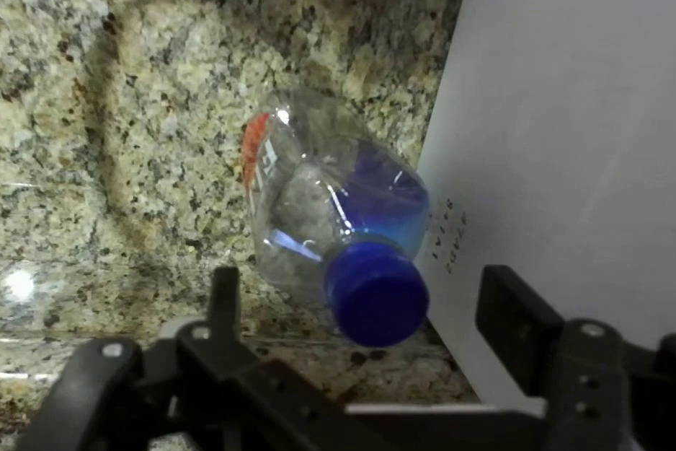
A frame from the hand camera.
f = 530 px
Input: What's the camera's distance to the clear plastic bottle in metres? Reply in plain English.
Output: Depth: 0.183 m.
